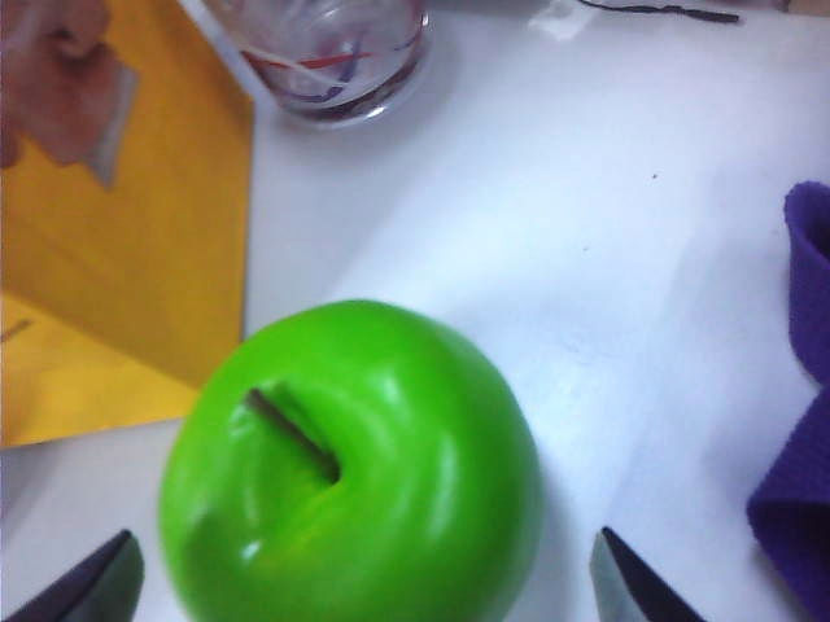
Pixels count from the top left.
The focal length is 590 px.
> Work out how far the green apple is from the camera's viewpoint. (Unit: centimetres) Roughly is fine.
11 cm.
